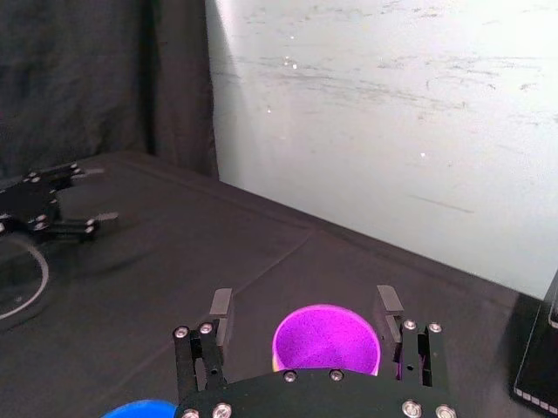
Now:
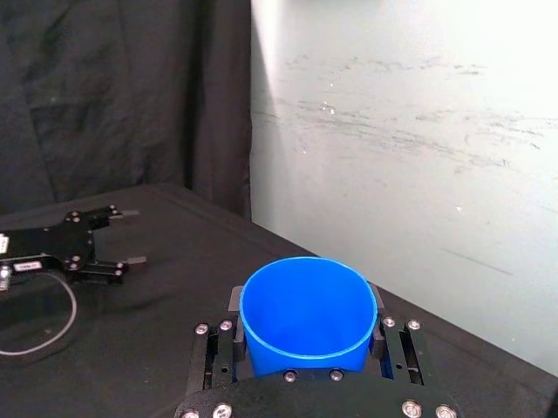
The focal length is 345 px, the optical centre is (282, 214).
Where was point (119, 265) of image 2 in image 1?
[90, 222]
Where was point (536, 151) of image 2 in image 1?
[492, 91]
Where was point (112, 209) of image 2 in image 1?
[74, 168]
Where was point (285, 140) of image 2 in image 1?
[248, 100]
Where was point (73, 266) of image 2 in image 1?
[39, 225]
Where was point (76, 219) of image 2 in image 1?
[35, 180]
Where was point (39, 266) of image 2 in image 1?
[2, 228]
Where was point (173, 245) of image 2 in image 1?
[143, 208]
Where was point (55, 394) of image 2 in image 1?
[36, 355]
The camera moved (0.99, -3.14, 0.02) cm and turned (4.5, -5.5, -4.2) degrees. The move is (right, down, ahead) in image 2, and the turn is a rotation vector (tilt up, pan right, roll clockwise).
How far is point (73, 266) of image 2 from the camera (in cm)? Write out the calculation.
Same point in image 1: (39, 225)
Lens distortion: small
Corrected for the turn = (39, 225) rotated by (-4.5, 5.5, 4.2) degrees = (84, 235)
Parallax in y = 235 - 266 = -31 px
Pixels from centre = 235 - 214 = 21 px
Depth = (focal length * move down - pixels from centre * move ahead) / parallax = (345 * (-3.14) - 21 * 0.02) / (-31) = (-1083.3 - 0.42) / (-31) = -1083.72 / (-31) = 35.0 cm
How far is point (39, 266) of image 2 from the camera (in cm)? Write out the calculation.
Same point in image 1: (2, 228)
Lens distortion: small
Corrected for the turn = (2, 228) rotated by (-4.5, 5.5, 4.2) degrees = (51, 235)
Parallax in y = 235 - 266 = -31 px
Pixels from centre = 235 - 214 = 21 px
Depth = (focal length * move down - pixels from centre * move ahead) / parallax = (345 * (-3.14) - 21 * 0.02) / (-31) = (-1083.3 - 0.42) / (-31) = -1083.72 / (-31) = 35.0 cm
